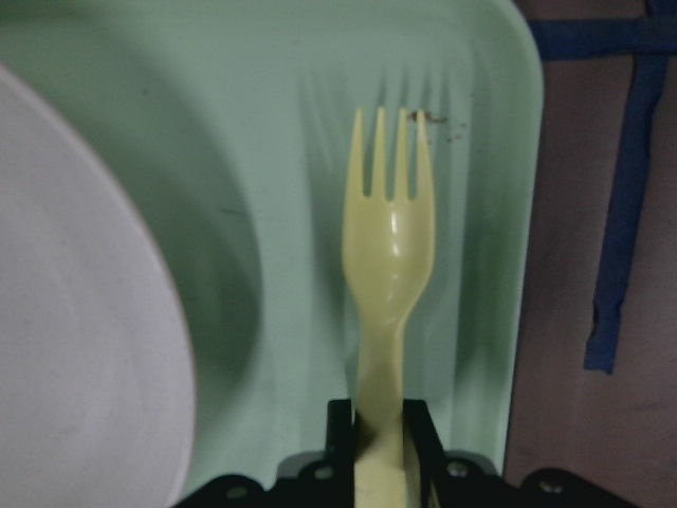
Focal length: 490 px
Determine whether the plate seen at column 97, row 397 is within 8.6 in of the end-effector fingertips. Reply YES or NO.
YES

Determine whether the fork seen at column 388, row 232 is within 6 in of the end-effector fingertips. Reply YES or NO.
YES

